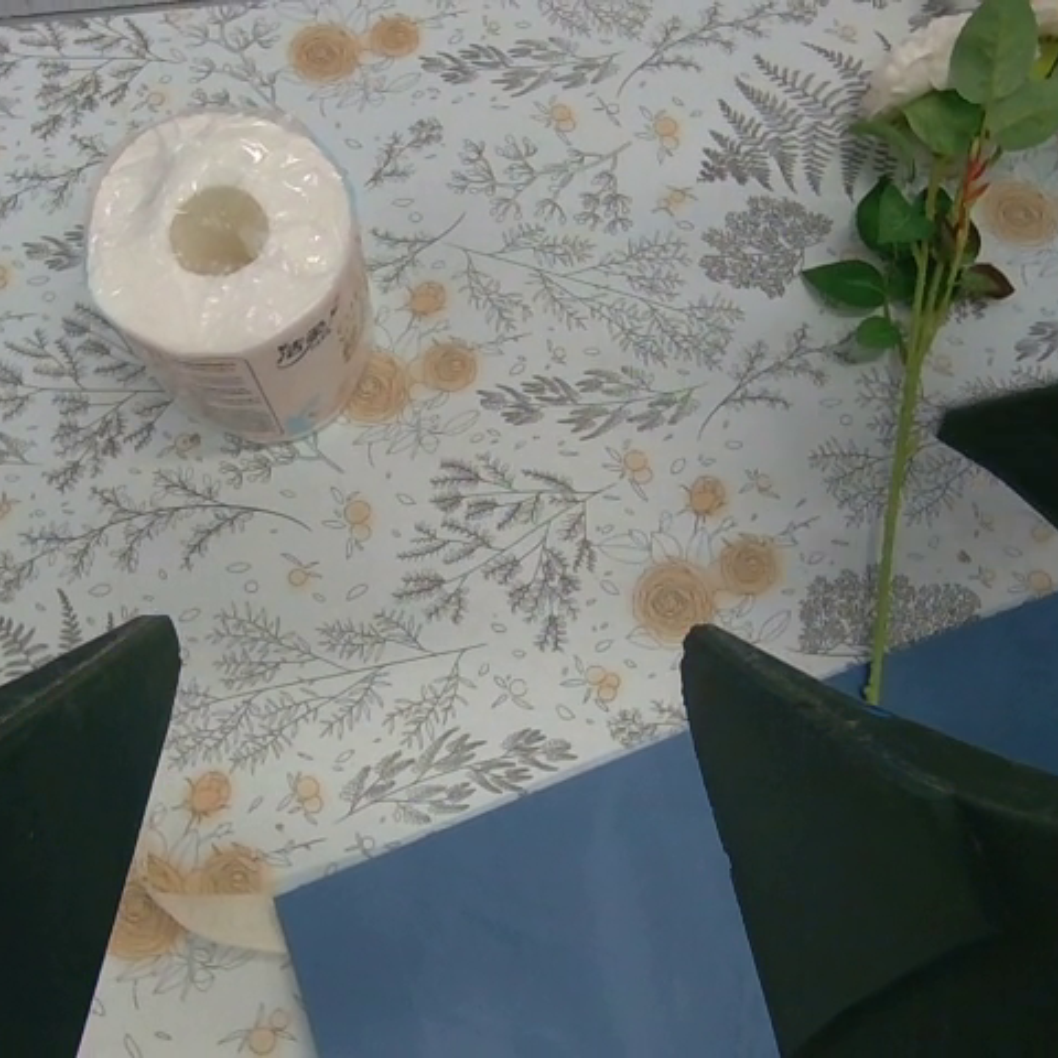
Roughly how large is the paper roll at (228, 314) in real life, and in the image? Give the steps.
True size: about 13.3 cm
Endpoints: (228, 113), (228, 430)
Apparent size = 430 - 113 = 317 px
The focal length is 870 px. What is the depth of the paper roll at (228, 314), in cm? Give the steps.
Distance from the camera = focal length * true size / apparent size = 870 * 13.3 / 317 = 36.5 cm
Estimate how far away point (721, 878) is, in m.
0.38
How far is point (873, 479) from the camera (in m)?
0.42
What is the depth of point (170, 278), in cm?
33.3
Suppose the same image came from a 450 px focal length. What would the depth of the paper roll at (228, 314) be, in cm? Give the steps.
Distance from the camera = focal length * true size / apparent size = 450 * 13.3 / 317 = 18.9 cm
